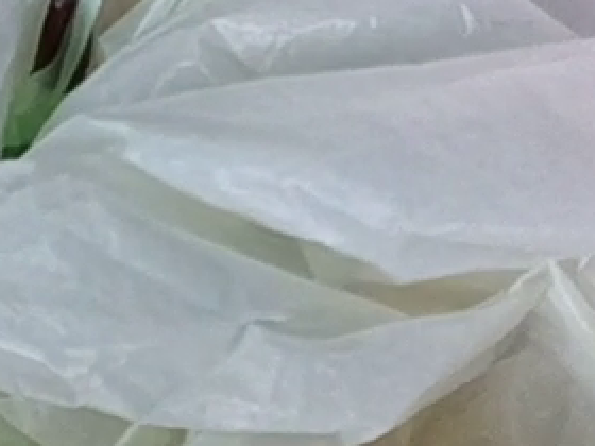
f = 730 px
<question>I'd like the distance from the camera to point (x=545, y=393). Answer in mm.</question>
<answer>approximately 94 millimeters</answer>
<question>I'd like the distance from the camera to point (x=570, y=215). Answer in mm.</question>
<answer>approximately 90 millimeters</answer>
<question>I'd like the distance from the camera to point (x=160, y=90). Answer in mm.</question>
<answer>approximately 92 millimeters</answer>
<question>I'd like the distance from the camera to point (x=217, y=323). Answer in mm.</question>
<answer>approximately 81 millimeters</answer>
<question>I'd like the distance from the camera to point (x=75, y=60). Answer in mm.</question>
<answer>approximately 99 millimeters</answer>
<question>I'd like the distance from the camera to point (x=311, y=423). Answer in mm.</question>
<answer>approximately 78 millimeters</answer>
